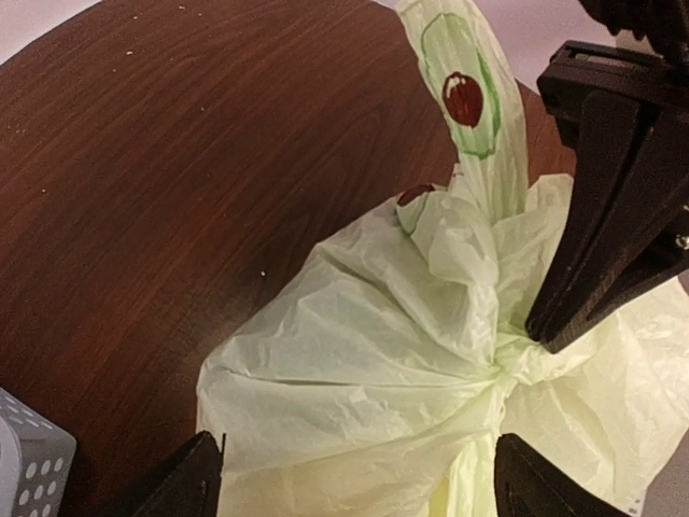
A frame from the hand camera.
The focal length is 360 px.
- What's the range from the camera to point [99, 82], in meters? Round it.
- 0.26 meters
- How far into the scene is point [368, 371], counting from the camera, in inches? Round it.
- 4 inches
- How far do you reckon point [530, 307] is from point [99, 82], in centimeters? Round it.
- 39 centimeters
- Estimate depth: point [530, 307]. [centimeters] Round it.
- 10 centimeters
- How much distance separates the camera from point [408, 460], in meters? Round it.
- 0.10 meters
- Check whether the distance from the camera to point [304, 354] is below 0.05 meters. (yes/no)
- no
